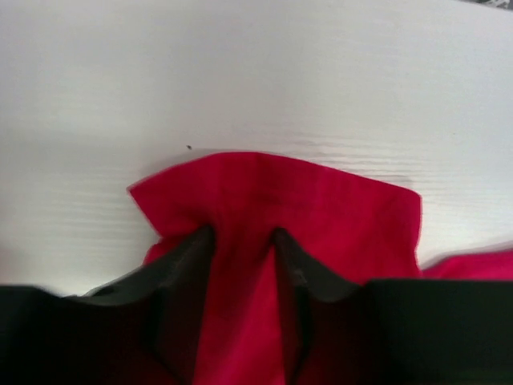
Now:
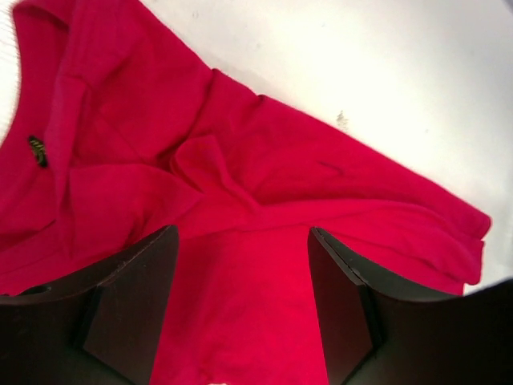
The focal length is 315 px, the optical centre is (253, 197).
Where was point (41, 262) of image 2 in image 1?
out of view
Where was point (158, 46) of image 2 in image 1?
out of view
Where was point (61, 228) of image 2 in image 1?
out of view
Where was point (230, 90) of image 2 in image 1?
out of view
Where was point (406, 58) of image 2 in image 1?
out of view
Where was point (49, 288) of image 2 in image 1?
on the gripper
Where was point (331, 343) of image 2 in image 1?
on the gripper
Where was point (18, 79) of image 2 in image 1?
out of view
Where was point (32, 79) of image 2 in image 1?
out of view
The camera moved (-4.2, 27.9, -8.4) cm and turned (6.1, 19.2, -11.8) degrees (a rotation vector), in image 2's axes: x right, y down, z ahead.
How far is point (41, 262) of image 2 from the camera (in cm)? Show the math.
Match in image 1: out of view, so can't triangulate
Depth by eye ~ 20.1 cm
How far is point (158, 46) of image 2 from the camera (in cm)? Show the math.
Match in image 1: out of view, so can't triangulate
Depth by eye ~ 21.4 cm
